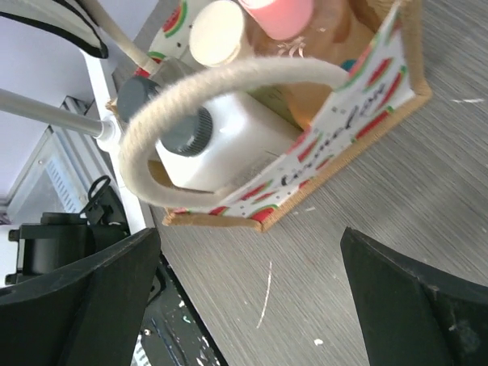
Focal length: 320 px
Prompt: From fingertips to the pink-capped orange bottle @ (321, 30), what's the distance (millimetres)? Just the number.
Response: 119

